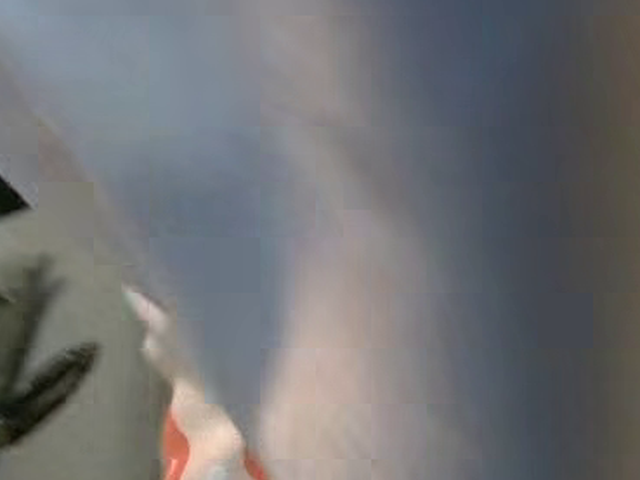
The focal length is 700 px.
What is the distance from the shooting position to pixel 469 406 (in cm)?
6.5

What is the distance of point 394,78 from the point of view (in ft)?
0.236

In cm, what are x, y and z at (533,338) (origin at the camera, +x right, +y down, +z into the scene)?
(2.0, 0.9, 6.5)

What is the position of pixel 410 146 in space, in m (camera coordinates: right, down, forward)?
(0.009, -0.009, 0.067)

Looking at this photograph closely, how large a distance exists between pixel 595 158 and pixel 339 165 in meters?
0.025

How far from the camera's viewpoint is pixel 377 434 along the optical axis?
0.224 ft

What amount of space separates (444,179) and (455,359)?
1.7cm

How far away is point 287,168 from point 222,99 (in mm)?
10

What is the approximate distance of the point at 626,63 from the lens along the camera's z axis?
0.233 feet

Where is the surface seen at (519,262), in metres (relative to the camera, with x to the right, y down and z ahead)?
(0.019, 0.002, 0.065)

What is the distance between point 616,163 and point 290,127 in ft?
0.112

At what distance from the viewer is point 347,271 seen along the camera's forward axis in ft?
0.227

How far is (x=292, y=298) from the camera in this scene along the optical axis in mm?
74

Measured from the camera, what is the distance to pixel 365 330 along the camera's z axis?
0.068 metres

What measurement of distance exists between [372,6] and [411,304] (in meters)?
0.030

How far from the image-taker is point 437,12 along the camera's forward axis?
6.9 centimetres

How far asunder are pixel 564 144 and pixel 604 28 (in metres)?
0.015

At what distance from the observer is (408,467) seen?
0.067 meters
